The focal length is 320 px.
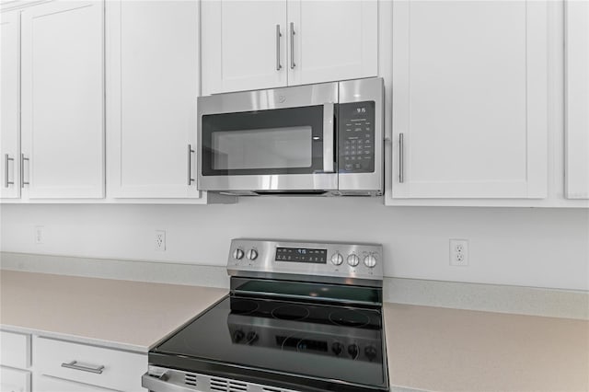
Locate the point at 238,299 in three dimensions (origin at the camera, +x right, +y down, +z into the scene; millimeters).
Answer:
(-260, 484, 1486)

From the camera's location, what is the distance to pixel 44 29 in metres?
1.58

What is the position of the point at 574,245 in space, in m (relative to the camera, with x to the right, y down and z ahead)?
(1.09, 0.19, 1.24)

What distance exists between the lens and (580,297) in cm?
121

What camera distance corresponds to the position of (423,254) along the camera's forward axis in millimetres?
1397

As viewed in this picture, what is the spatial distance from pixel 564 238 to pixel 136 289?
194 cm

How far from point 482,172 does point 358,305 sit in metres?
0.72

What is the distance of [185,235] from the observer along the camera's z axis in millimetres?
1722

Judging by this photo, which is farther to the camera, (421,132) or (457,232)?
(457,232)

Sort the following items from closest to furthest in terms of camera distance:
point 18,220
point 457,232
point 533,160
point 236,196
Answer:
point 533,160 → point 457,232 → point 236,196 → point 18,220

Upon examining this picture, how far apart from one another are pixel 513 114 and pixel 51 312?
1.87 metres

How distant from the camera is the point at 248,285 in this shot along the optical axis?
1.52 m

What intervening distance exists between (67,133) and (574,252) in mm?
2271

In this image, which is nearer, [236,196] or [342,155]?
[342,155]

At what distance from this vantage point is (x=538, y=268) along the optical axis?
1276 millimetres

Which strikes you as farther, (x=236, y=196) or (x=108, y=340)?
(x=236, y=196)

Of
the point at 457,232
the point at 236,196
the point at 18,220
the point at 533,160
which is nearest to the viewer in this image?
the point at 533,160

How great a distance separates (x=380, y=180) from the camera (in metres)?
1.10

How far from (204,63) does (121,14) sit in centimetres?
50

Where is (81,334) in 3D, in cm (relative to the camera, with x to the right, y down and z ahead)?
(-73, 47, 109)

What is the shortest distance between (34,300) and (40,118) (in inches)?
34.5

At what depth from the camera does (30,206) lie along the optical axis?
2.03m

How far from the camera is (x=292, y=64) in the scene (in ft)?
4.02
